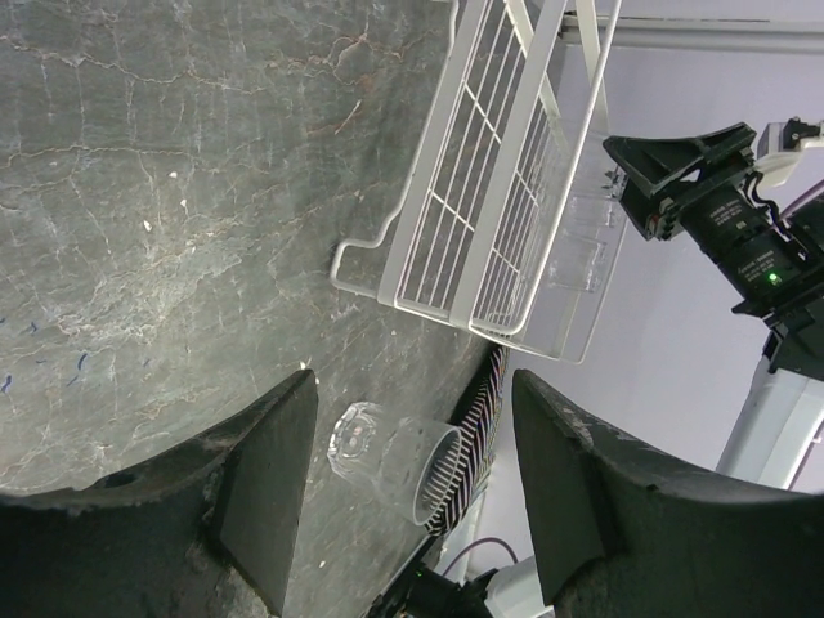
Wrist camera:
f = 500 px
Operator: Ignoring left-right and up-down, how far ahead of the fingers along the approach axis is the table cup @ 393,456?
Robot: 0.083m along the approach axis.
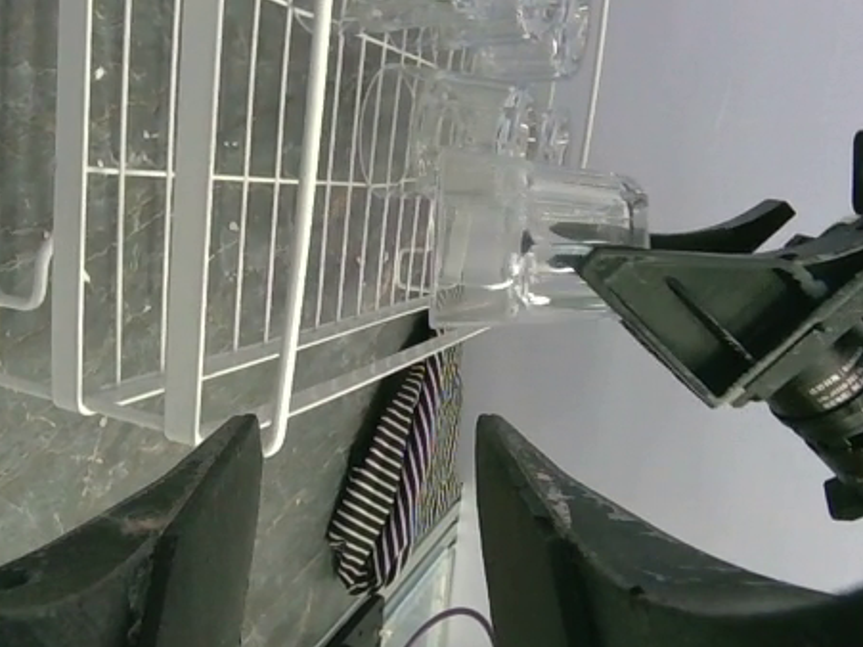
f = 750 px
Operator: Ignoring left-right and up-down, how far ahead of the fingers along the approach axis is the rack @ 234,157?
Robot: 0.259m along the approach axis.
